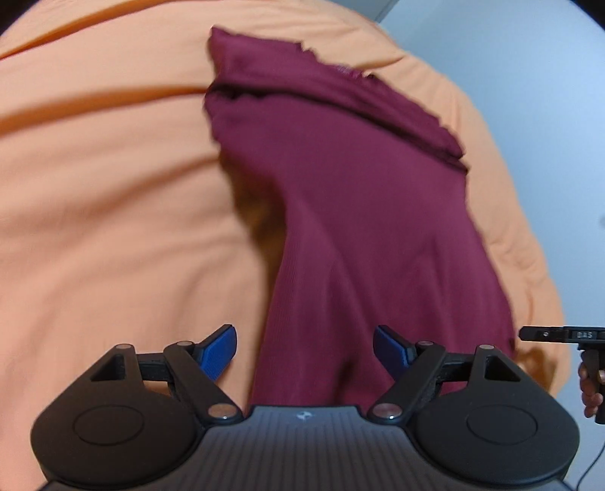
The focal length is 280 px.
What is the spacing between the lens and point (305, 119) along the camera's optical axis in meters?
0.250

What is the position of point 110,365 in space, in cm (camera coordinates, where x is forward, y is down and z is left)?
(7.5, 3.4, 6.8)

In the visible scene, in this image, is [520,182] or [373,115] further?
[520,182]

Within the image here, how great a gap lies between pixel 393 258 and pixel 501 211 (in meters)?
0.386

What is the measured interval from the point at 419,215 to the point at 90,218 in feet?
0.924

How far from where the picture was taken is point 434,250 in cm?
24.6

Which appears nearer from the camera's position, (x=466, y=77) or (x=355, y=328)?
(x=355, y=328)

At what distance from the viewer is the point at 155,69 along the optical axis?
0.727 ft

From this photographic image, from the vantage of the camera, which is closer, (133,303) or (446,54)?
(133,303)

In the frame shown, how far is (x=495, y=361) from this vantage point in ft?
0.246

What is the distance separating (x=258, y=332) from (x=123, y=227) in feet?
0.384

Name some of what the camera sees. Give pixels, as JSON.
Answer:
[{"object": "pale floor", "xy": [529, 94]}]

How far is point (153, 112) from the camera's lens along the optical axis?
0.205 m

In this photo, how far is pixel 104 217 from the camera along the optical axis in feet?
0.509

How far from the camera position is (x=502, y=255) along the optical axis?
38.1 cm

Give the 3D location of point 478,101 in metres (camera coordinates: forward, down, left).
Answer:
(1.485, -1.185, -1.216)

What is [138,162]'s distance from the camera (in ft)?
0.599

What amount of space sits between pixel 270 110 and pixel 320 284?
18.0 cm
